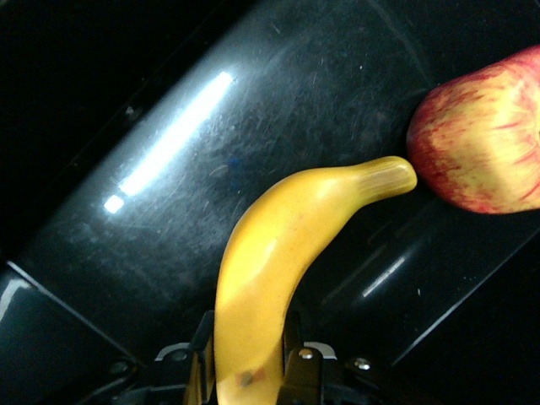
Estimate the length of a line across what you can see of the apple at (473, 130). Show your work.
Real size ≈ 6.2 cm
Opposite edges: (473, 72), (473, 211)
Size in the image = 211 - 72 = 139 px
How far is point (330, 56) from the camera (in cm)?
17.1
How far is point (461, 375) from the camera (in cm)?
17.1
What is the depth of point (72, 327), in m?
0.182
